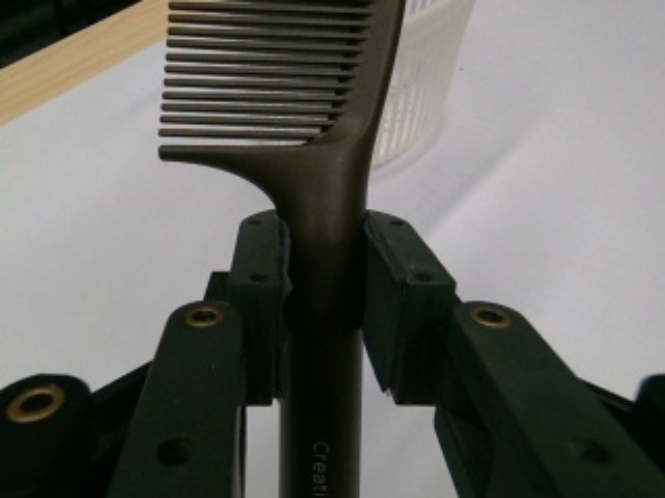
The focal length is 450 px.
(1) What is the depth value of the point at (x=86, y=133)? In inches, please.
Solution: 10.8 in or so.
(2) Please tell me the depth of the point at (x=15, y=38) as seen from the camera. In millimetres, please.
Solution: 1414 mm, roughly.
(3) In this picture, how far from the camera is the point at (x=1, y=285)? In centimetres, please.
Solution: It's about 21.3 cm away.
